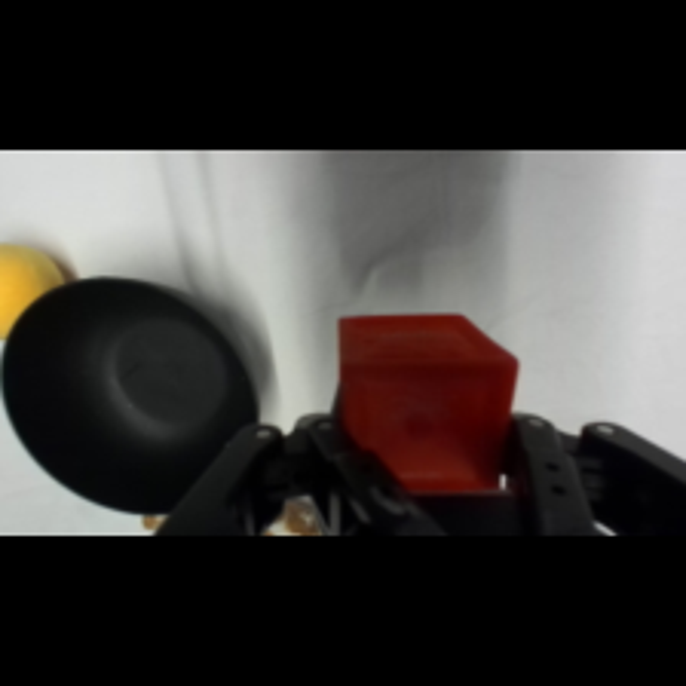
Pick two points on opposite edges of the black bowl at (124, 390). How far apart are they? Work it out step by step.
True size ≈ 15.3 cm
Opposite edges: (44, 467), (195, 310)
Size in the image = √((195 − 44)² + (467 − 310)²) = 218 px
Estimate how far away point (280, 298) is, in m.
0.283
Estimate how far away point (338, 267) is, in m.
0.275
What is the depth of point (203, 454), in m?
0.304
